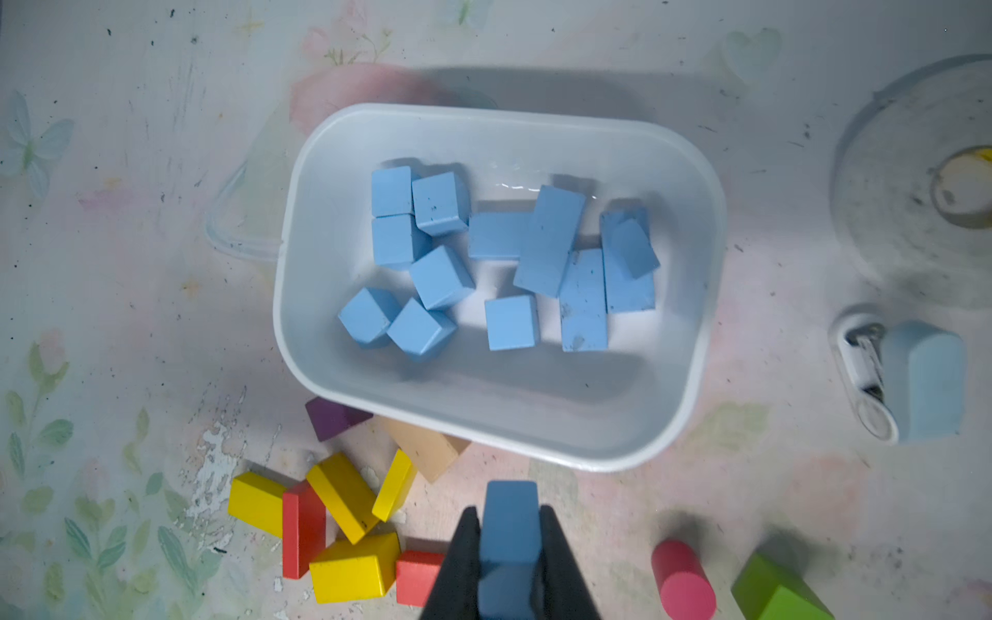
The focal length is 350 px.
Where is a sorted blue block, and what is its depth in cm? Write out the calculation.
Position in the image: (548, 242)
Edges: (524, 233), (573, 247)
Size in the image = √((573 - 524)² + (247 - 233)²) = 51 px
Physical size ≈ 3.1 cm
Depth = focal length × physical size / size in the image = 350 × 3.1 / 51 = 21.3 cm
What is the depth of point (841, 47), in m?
0.210
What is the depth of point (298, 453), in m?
0.291
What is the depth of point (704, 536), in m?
0.225
